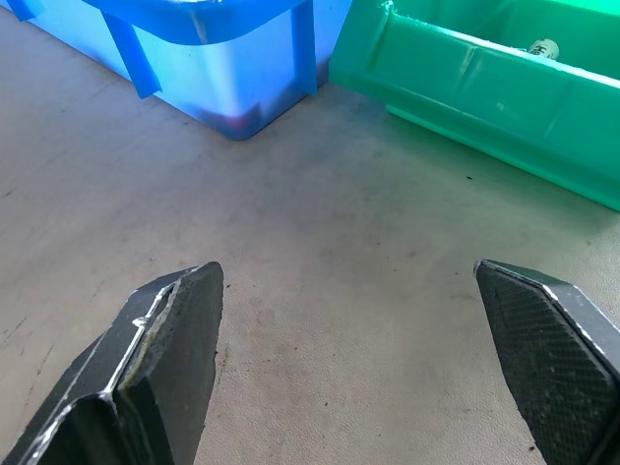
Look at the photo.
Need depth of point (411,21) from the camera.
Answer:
14.6 centimetres
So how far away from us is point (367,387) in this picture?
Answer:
12.3 centimetres
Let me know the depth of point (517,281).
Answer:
8.1 centimetres
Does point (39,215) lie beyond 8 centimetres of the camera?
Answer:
yes
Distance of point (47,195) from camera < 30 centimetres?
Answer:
yes
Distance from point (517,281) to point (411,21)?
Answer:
11.1 centimetres
